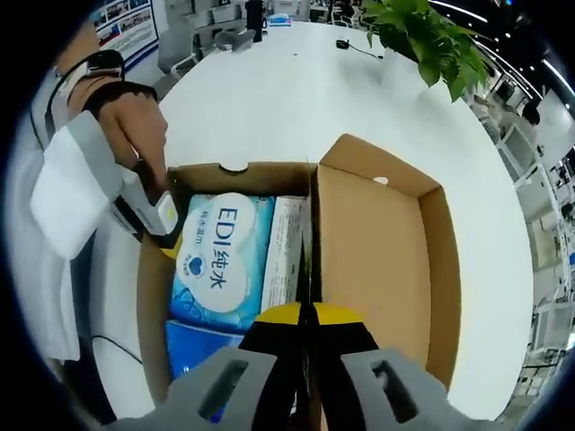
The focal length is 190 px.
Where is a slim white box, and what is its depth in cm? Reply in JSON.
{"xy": [284, 250], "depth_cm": 15.4}
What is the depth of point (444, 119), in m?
0.39
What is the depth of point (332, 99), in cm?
34.6
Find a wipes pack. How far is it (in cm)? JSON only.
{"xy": [220, 260], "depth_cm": 15.0}
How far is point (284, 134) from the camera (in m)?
0.29
